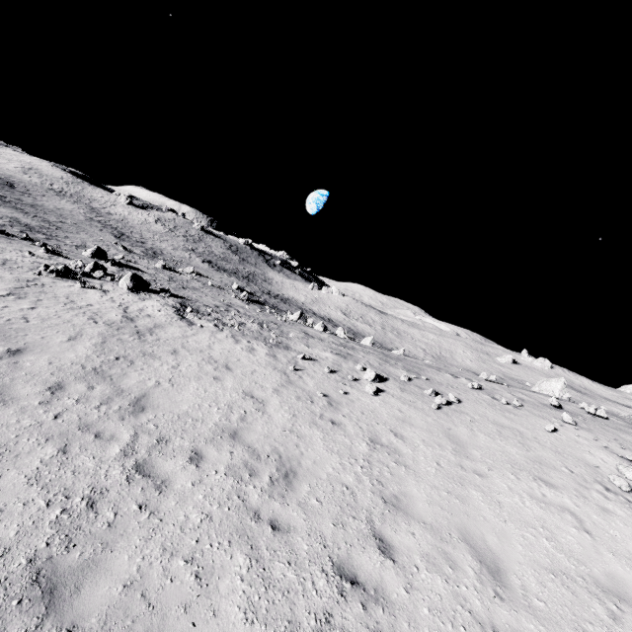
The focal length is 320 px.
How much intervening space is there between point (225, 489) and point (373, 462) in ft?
12.6

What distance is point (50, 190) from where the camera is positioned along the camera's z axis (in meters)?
75.9

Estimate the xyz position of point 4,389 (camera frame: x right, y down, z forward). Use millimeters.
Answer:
(-7071, 1670, 7172)

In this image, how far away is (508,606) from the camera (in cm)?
528

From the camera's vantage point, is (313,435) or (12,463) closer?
(12,463)

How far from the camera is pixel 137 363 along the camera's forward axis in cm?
1016

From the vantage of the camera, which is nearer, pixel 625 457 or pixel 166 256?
pixel 625 457

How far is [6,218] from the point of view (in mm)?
34125

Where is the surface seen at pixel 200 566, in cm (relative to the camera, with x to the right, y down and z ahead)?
(-172, 373, 471)

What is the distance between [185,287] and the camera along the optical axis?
31.8m

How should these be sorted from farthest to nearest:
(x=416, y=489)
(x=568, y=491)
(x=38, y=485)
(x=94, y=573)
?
(x=568, y=491)
(x=416, y=489)
(x=38, y=485)
(x=94, y=573)

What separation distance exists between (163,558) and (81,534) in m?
1.26

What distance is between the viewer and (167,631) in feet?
12.8

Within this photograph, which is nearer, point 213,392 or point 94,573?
point 94,573

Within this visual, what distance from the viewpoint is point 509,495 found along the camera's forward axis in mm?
8023

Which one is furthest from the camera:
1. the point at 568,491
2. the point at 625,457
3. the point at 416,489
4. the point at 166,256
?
the point at 166,256

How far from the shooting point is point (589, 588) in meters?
5.96

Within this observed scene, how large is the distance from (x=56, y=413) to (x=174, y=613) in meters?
5.09

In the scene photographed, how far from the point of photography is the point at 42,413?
681 centimetres

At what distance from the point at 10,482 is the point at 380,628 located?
20.2 ft

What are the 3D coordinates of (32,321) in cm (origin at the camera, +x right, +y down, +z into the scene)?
(-987, 19, 1098)

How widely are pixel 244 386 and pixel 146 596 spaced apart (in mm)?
6516

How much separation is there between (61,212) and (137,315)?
55.9 m
